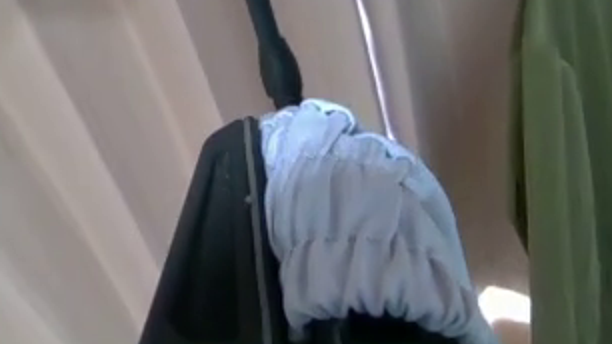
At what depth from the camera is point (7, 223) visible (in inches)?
31.29

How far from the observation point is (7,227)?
0.80 m

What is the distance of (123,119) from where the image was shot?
29.53 inches

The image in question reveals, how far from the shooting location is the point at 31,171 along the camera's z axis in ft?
2.49

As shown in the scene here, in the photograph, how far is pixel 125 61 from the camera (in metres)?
0.71

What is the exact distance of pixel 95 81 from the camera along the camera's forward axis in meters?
0.71
